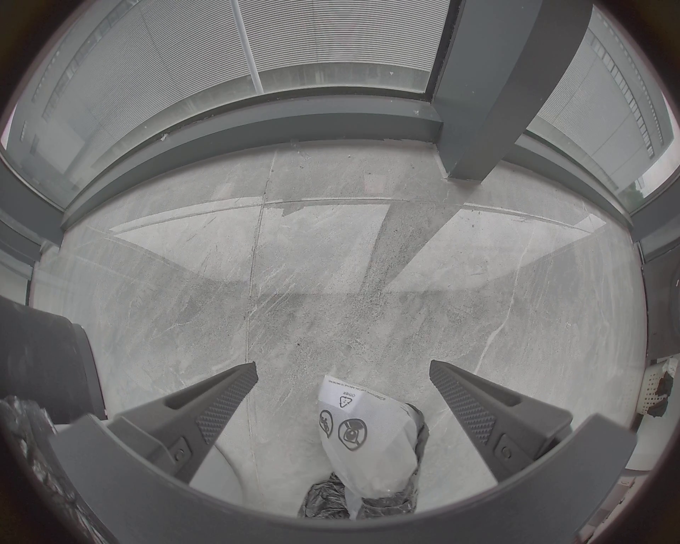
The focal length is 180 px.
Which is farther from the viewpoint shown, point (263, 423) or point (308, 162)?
point (308, 162)

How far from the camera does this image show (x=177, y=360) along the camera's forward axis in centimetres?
16.9

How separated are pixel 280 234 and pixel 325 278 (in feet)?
0.24

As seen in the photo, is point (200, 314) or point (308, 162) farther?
point (308, 162)

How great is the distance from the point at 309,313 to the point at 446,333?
0.484 ft

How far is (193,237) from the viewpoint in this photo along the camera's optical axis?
20.8 cm

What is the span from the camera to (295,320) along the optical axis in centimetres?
18.2

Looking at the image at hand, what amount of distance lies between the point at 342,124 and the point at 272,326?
0.28 m

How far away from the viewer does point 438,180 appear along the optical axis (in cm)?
22.2

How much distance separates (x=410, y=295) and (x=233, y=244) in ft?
0.70

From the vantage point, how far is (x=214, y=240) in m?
0.21

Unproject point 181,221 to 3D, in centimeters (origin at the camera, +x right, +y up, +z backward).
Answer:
(-23.2, 7.6, -21.5)

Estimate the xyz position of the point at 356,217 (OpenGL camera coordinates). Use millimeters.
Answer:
(20, 64, -208)

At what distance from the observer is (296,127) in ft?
0.73

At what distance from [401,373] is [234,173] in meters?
0.34

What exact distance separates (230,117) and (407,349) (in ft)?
1.32

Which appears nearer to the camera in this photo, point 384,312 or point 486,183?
point 384,312

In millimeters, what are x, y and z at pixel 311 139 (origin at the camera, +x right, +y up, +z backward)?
(-43, 205, -243)

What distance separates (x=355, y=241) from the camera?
0.20 m

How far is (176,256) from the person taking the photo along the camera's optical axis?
202mm

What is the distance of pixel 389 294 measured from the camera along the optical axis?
18.7 cm
